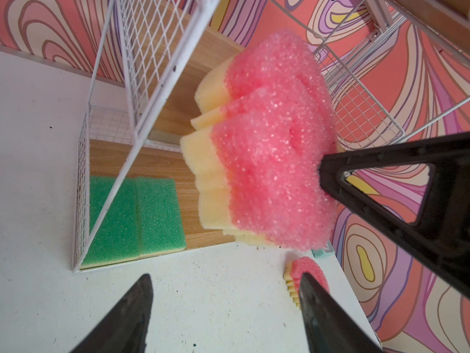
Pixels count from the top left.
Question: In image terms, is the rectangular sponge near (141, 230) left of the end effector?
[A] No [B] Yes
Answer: [B] Yes

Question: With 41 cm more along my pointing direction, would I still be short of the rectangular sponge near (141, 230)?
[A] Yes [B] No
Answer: [B] No

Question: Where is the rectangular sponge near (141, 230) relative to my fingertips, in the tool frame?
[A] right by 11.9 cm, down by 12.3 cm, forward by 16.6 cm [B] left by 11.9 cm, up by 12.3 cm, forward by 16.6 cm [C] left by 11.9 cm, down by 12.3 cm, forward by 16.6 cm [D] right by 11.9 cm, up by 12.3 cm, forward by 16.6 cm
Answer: [C] left by 11.9 cm, down by 12.3 cm, forward by 16.6 cm

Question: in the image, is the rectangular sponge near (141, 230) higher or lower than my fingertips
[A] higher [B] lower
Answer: [A] higher

